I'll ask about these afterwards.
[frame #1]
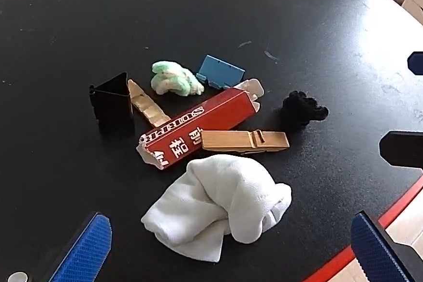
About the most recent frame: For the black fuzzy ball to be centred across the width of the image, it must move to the left.
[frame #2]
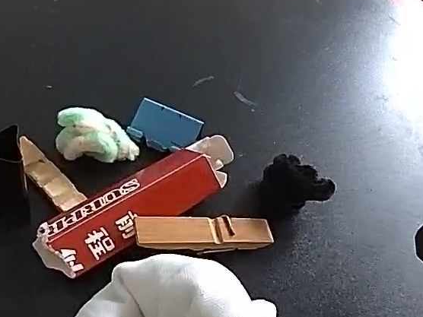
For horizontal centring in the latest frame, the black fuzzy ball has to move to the left.
